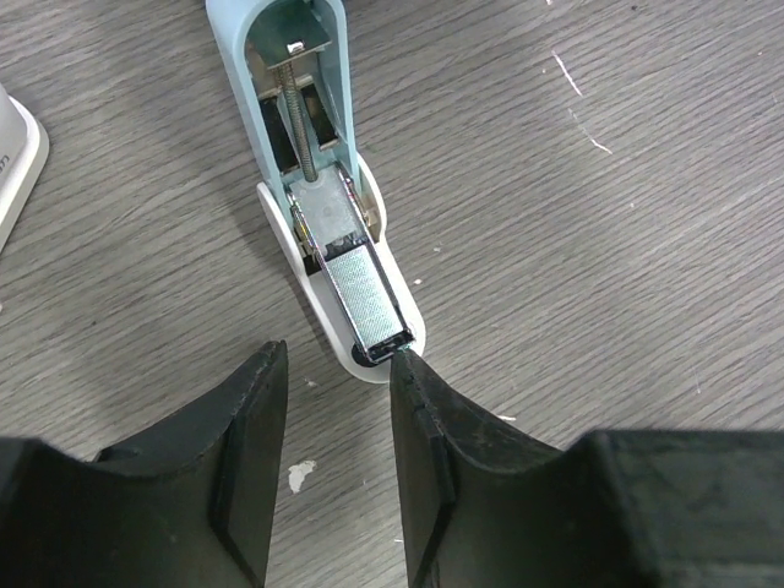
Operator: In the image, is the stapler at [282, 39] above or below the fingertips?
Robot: above
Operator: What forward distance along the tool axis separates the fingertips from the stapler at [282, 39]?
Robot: 13 mm
